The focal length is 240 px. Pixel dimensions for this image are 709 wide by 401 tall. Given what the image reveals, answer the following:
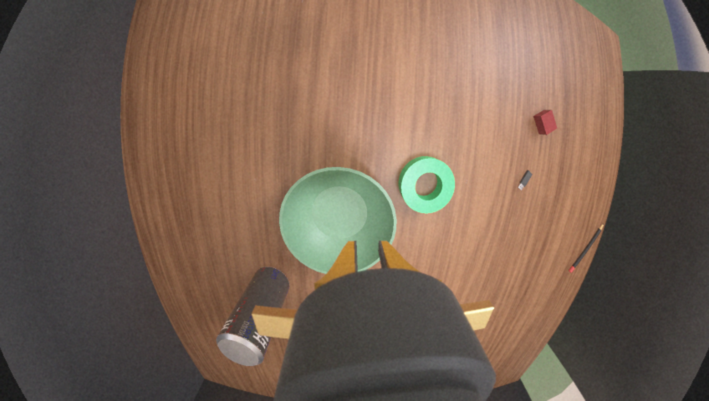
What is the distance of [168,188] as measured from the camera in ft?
0.896

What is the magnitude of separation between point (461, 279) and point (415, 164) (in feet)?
0.630

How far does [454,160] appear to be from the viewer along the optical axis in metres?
0.262

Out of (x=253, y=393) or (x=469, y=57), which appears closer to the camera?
(x=469, y=57)

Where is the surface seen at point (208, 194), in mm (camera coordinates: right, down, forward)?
(-193, -8, 276)

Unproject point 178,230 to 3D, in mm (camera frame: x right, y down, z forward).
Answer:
(-268, 45, 293)

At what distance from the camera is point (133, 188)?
0.895 ft

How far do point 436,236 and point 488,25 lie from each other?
284 millimetres

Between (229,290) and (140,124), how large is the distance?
0.295 m

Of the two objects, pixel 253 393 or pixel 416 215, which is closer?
pixel 416 215

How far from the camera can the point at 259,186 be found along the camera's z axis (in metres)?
0.273

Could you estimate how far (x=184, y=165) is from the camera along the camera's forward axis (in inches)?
10.38

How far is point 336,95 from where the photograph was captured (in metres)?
0.242

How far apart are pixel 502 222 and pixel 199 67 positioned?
45.2 cm

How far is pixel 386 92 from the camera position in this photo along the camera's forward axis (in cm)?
24.0

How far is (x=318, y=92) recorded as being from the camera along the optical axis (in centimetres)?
24.0
